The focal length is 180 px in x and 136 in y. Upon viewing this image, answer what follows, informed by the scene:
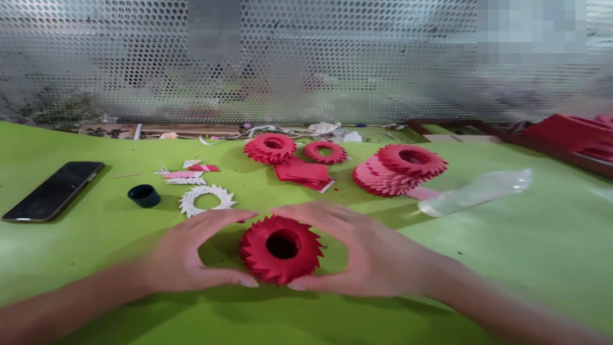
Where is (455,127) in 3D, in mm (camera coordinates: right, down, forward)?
(446, -192, 784)

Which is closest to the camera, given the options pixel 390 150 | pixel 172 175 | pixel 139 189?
pixel 139 189

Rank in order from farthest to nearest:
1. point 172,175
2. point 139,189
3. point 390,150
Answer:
point 390,150 → point 172,175 → point 139,189

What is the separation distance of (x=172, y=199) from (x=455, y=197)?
0.446 meters

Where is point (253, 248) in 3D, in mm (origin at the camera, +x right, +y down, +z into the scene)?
(-56, 109, 186)

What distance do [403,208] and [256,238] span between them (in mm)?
287

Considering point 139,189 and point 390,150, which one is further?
point 390,150

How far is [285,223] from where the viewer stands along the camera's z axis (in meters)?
0.220

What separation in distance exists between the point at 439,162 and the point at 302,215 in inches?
11.22

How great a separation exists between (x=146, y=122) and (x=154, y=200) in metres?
0.362

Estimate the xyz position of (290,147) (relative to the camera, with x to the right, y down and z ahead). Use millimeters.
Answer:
(-35, -67, 378)

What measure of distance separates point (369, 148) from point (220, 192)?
381mm

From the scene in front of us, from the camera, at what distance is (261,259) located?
181 millimetres

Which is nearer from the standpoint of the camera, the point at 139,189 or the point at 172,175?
the point at 139,189

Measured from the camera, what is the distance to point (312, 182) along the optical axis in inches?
14.65

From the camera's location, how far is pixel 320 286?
17.6 cm

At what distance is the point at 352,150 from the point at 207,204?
0.369m

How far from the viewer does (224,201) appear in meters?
0.282

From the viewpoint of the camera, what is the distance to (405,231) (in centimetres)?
35.2

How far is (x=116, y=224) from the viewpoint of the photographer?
0.192 metres

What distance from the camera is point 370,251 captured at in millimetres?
184

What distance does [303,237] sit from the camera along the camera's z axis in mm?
218
